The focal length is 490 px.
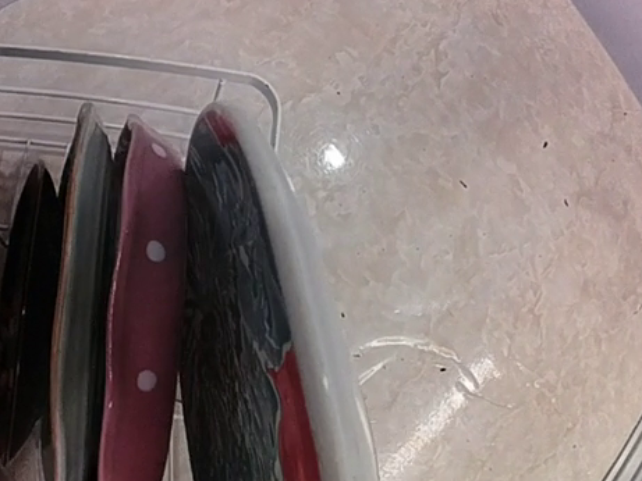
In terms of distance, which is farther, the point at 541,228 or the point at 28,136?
the point at 541,228

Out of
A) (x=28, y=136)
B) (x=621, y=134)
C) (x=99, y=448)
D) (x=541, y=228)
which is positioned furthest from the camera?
(x=621, y=134)

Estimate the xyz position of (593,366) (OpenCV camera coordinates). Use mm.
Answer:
(280, 129, 441)

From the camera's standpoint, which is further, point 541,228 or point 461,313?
point 541,228

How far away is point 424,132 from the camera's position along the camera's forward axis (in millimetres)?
426

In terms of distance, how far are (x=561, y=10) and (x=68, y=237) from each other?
654 mm

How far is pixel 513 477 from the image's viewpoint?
0.38 meters

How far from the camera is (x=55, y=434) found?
122 mm

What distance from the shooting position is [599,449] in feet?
1.39

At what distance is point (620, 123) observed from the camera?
54.3 cm

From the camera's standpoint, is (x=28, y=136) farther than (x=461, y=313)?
No

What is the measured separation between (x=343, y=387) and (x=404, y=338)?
1.032ft

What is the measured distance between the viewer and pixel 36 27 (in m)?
0.33

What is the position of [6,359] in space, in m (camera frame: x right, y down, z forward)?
(-0.197, 0.071, 0.258)

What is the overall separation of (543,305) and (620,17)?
0.48 meters

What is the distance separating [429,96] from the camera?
438 millimetres

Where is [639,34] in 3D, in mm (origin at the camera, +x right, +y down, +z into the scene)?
(461, -311, 572)

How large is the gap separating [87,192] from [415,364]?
29.9 centimetres

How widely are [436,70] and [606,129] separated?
0.25 m

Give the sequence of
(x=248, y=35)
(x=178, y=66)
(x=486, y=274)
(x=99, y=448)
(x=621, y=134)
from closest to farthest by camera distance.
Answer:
(x=99, y=448) < (x=178, y=66) < (x=248, y=35) < (x=486, y=274) < (x=621, y=134)

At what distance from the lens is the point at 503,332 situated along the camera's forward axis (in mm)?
410

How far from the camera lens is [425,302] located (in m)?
0.39

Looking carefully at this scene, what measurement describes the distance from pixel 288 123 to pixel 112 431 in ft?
0.98
